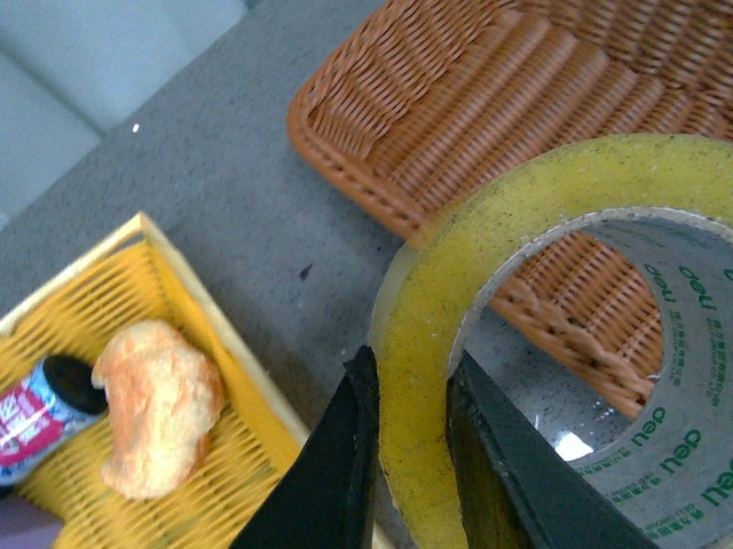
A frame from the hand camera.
point [672, 344] camera range (inches): 5
distance from point [367, 381] to point [171, 373] (inches): 7
point [171, 373] camera distance (inches): 9
deeper object, point [141, 191] vs point [728, 341]: point [141, 191]
more remote of point [367, 381] and point [652, 479]: point [652, 479]
